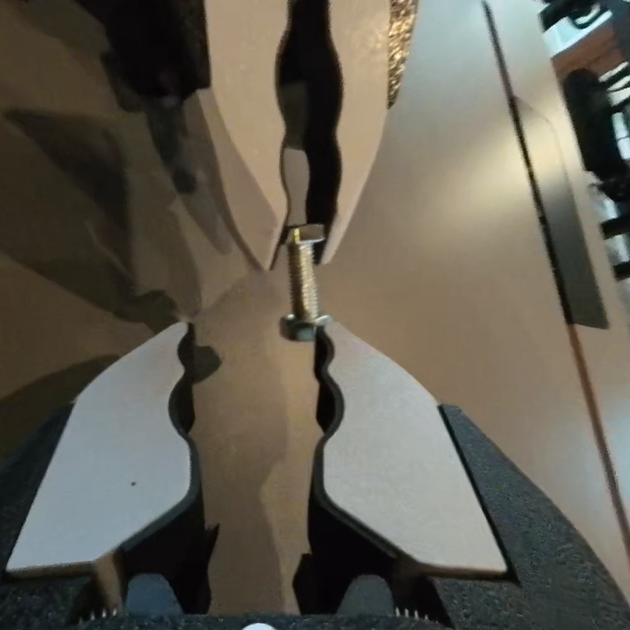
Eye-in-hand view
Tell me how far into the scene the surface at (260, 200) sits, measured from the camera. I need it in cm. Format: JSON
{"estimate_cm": 13.3}
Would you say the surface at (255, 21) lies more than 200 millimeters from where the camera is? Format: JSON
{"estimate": false}
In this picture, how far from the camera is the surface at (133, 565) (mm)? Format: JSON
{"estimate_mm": 56}
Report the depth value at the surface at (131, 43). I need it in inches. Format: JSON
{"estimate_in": 6.8}
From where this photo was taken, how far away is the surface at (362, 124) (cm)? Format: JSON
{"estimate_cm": 15.3}
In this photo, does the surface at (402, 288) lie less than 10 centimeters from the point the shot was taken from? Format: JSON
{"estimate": false}
